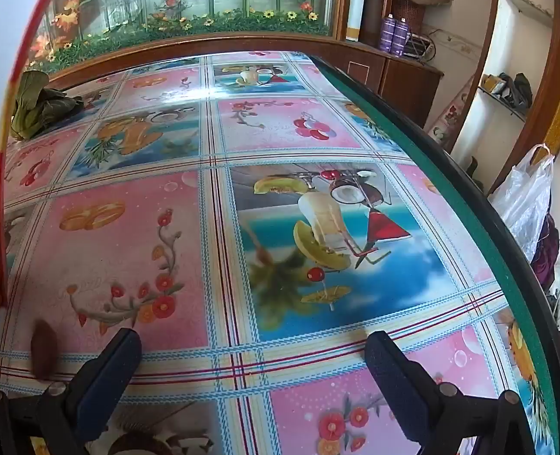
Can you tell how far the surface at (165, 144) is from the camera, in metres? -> 0.210
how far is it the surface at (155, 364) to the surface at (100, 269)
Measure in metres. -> 0.065
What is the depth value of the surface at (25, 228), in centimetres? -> 13.5
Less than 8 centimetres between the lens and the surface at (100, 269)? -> No
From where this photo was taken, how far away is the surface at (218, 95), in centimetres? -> 29.7
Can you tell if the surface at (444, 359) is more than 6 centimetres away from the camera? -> Yes
